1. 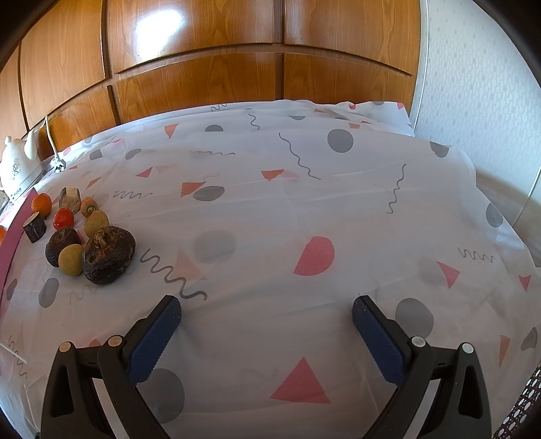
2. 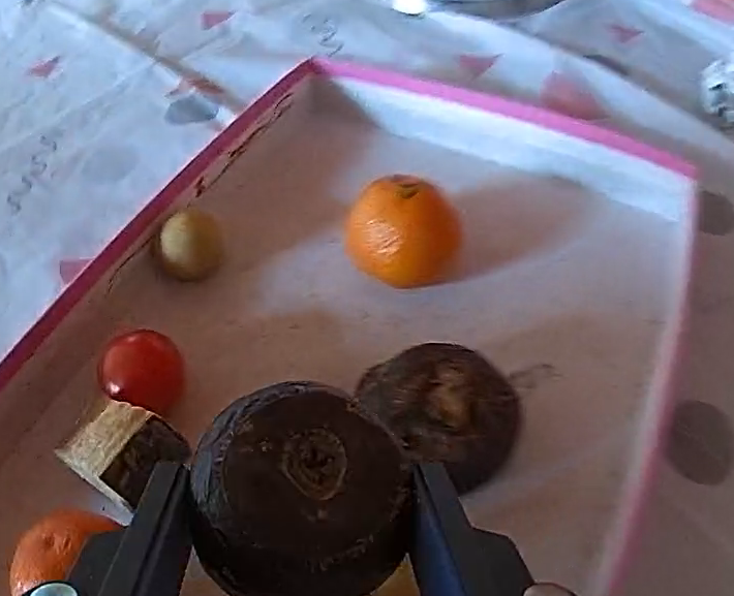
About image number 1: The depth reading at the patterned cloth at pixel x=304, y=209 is 17 centimeters.
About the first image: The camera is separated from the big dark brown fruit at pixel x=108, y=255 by 11 centimeters.
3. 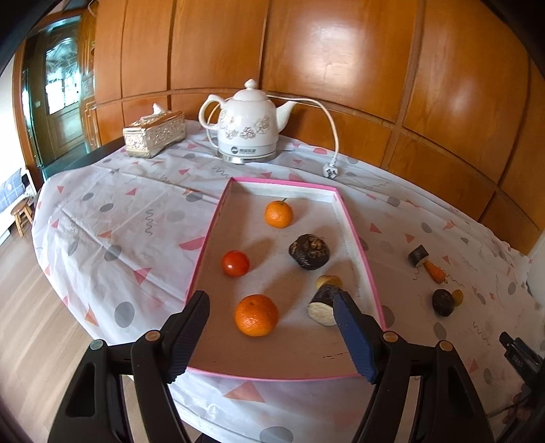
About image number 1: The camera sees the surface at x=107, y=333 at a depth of 9 centimeters.
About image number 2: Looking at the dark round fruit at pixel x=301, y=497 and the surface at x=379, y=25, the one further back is the surface at x=379, y=25.
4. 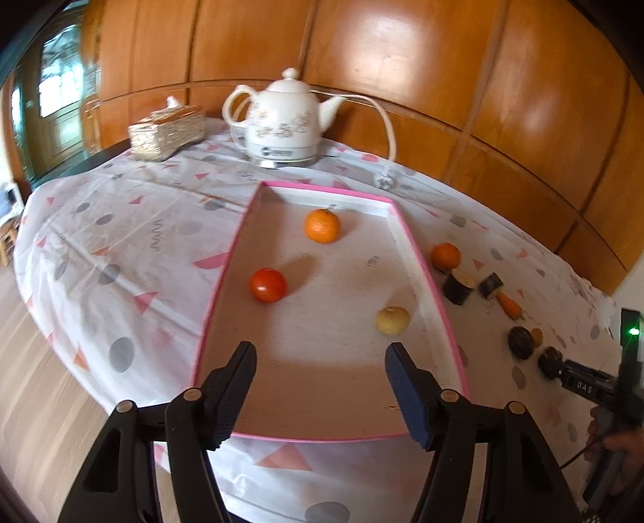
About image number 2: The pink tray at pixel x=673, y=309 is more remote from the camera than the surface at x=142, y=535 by 11 centimeters.
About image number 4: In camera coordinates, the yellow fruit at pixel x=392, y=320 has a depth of 19 centimeters.
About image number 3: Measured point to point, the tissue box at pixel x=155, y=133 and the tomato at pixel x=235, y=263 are 47 centimeters apart.
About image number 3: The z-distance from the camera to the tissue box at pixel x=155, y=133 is 45 centimeters.
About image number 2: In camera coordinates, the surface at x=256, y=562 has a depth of 10 centimeters.
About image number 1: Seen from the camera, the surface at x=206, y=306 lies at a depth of 11 centimeters.
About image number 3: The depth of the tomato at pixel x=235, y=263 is 22 centimeters.
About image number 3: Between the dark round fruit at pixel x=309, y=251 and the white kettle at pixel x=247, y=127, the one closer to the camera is the dark round fruit.
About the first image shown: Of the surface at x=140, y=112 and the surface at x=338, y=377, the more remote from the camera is the surface at x=140, y=112.
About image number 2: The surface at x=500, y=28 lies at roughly 33 centimeters from the camera.
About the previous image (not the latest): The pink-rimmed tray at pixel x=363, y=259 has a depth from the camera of 23 centimeters.
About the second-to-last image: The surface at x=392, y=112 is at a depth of 38 centimeters.
